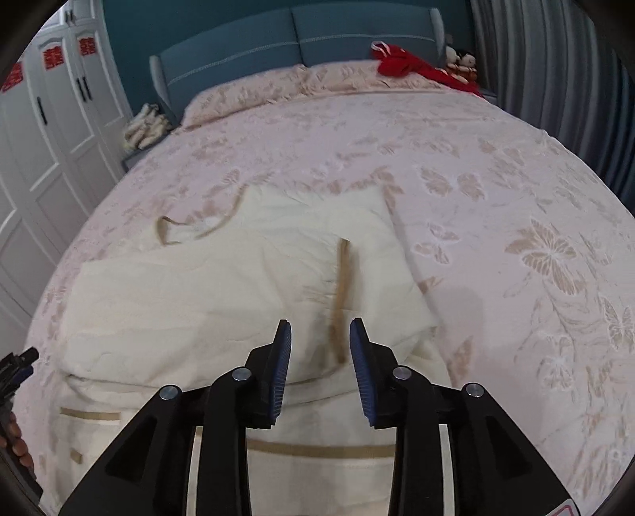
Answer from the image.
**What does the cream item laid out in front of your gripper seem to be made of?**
It seems to be made of soft fabric.

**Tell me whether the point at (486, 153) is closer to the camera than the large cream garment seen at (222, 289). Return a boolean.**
false

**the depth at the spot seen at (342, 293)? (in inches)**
8 inches

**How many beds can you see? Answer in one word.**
One

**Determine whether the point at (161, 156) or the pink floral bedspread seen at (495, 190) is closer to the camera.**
the pink floral bedspread seen at (495, 190)

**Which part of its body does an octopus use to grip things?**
The suckers on its arms

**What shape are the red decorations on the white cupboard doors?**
Roughly square

